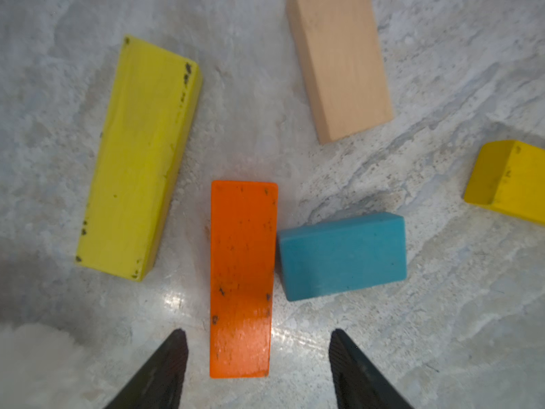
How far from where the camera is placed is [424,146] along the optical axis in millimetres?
118

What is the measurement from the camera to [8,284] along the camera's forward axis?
0.102 meters

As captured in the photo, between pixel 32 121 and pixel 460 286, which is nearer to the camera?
pixel 32 121

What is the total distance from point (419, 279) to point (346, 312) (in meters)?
0.043

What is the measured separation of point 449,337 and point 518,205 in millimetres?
76

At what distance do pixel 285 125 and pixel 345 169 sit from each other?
3.6cm

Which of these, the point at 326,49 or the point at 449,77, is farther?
the point at 449,77

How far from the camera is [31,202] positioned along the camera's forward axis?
99 mm

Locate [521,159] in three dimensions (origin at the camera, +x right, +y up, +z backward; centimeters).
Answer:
(11.1, 1.9, -10.9)

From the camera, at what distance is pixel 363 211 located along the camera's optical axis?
11.9 centimetres

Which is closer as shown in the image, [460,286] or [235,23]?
[235,23]

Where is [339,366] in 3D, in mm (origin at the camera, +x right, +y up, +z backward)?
(24, -56, -86)

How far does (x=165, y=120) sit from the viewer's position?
8.9 cm

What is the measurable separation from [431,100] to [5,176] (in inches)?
7.88

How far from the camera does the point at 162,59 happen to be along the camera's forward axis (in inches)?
3.36

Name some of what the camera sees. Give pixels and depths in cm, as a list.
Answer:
- yellow block [139, 159]: 8.9 cm
- teal block [343, 256]: 10.6 cm
- red-orange block [242, 275]: 10.2 cm
- bare wood block [341, 67]: 9.4 cm

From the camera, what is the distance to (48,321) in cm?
10.6

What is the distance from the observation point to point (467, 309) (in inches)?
5.33
